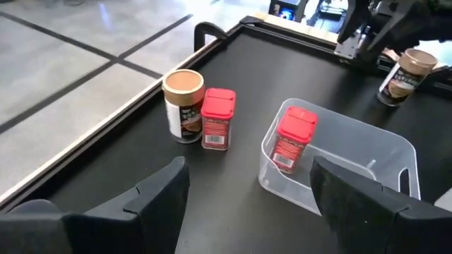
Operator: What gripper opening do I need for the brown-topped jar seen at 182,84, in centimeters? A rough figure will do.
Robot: approximately 6 centimeters
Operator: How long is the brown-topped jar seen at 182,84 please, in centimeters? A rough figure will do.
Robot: approximately 13 centimeters
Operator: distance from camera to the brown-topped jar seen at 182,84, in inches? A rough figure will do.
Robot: approximately 14 inches
